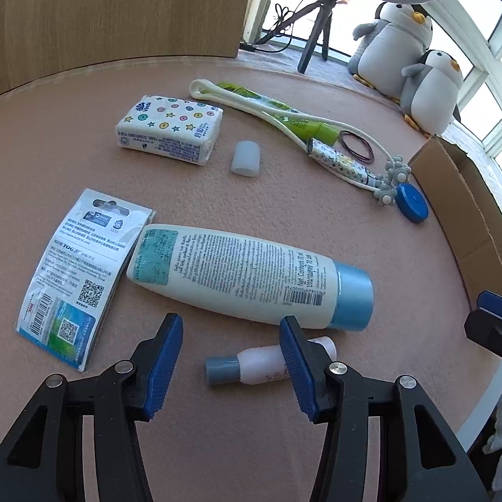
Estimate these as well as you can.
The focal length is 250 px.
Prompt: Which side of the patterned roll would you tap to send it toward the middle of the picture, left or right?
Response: Right.

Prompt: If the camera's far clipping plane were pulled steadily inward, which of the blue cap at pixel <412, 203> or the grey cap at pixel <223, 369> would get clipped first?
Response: The blue cap.

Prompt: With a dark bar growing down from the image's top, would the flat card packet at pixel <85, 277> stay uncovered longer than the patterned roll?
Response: Yes.

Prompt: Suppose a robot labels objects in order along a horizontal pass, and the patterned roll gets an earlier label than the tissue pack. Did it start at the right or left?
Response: Right.

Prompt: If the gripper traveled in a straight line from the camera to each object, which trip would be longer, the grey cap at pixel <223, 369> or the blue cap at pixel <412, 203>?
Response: The blue cap.

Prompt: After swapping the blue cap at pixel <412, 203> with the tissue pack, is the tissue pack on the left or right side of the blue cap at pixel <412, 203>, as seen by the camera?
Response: Right.

